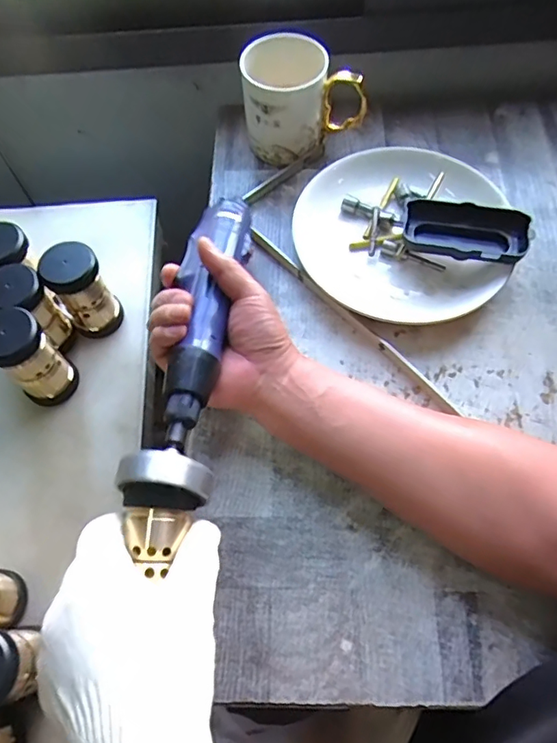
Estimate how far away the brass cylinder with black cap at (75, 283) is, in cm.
44.4
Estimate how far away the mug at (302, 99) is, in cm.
53.5
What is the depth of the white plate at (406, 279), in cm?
48.9
